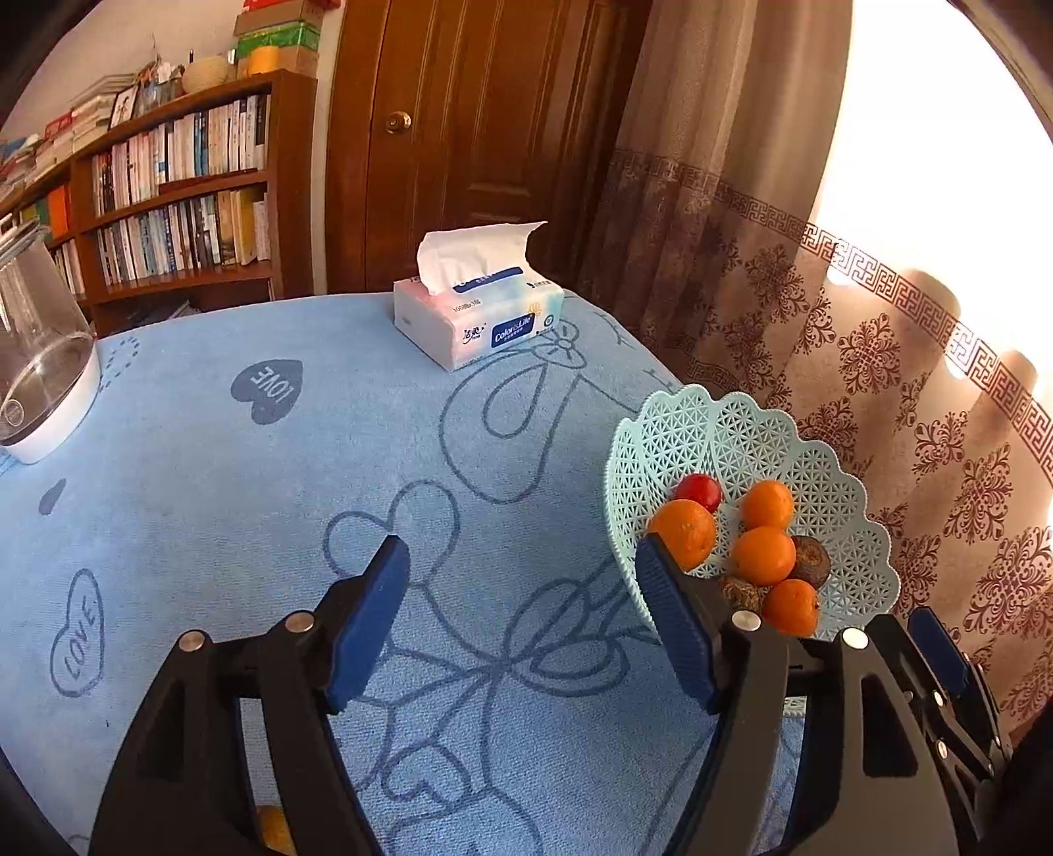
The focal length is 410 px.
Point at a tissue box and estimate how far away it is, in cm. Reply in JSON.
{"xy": [491, 313], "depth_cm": 30.3}
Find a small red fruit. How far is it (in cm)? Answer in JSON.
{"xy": [703, 488], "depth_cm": 22.6}
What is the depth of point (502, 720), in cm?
14.2
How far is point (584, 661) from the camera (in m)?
0.169
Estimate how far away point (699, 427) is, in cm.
25.8
